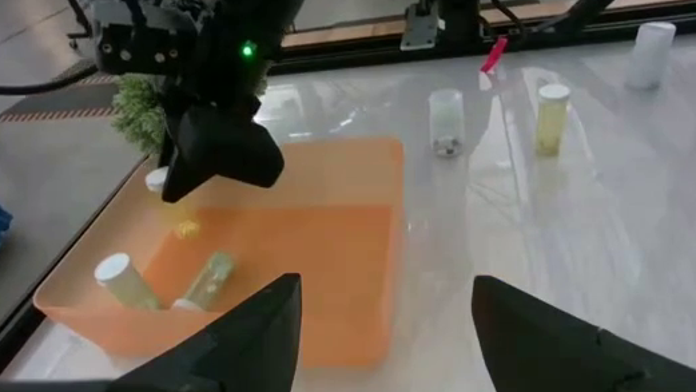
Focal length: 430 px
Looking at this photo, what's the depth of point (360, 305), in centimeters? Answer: About 32.0 cm.
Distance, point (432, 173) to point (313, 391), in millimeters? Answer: That's roughly 241 mm.
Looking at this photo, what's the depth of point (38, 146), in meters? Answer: Maybe 2.714 m.
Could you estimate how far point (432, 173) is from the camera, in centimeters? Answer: I'd estimate 43.1 cm.
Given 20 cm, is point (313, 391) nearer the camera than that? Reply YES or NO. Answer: NO
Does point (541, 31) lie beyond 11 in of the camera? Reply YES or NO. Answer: YES
